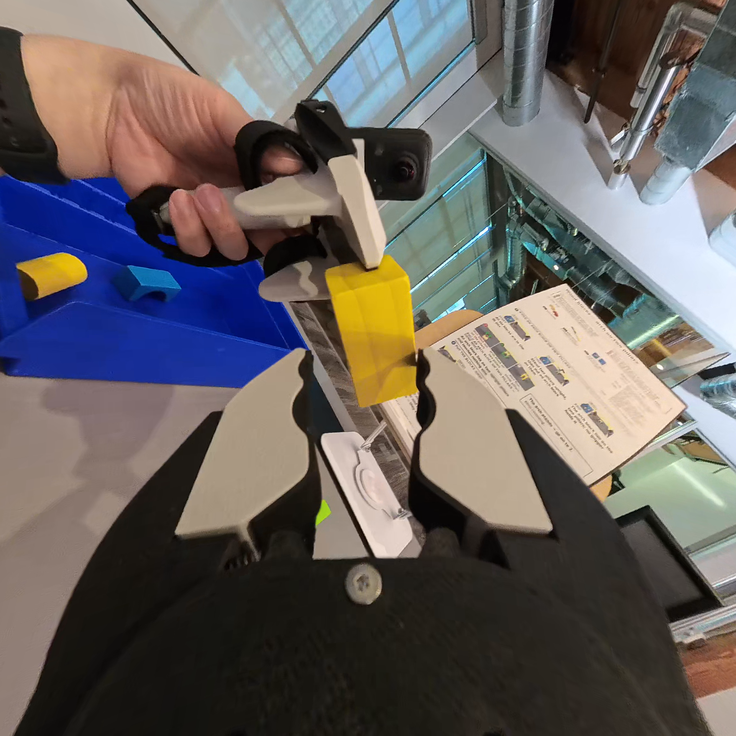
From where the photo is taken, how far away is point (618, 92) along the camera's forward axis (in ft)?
8.166

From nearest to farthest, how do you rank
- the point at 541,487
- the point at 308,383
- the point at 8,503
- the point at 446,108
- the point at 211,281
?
the point at 541,487 → the point at 308,383 → the point at 8,503 → the point at 211,281 → the point at 446,108

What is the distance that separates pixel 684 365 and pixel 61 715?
12.088 feet

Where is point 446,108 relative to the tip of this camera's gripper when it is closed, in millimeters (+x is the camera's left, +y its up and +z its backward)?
(-767, 2540, -2887)

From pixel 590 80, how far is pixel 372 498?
3844 mm

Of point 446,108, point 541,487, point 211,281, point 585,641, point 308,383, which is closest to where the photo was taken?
point 585,641

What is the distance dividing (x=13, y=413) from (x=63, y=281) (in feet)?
0.454

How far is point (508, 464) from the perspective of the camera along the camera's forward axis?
0.248ft

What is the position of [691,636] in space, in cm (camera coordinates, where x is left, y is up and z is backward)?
(-270.1, -224.0, -257.6)

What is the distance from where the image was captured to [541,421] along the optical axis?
450 mm

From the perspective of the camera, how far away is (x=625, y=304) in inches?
144.16

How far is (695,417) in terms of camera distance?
118.27 inches

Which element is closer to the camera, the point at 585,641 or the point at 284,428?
the point at 585,641

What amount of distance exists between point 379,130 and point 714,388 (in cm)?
368.4

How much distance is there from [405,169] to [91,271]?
0.366 meters

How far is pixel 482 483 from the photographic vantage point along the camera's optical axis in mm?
71

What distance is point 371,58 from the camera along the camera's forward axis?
2518 millimetres

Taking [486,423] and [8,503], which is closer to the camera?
[486,423]

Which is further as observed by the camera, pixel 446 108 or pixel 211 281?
pixel 446 108

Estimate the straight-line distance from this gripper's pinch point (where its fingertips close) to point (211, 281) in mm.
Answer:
454

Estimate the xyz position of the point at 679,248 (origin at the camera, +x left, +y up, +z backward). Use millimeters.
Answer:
(-2249, 864, -2227)

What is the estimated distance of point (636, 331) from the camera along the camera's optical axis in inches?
143.80

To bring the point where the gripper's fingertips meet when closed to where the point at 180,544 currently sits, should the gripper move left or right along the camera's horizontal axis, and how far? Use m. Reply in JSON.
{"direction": "left", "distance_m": 0.035}

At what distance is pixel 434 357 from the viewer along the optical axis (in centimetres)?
11.8

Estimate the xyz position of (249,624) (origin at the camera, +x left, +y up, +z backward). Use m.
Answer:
(0.018, -0.038, -0.046)

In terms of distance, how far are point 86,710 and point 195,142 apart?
0.710ft

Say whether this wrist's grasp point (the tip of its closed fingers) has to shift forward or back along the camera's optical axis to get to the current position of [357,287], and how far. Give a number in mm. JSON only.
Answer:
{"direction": "back", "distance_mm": 28}
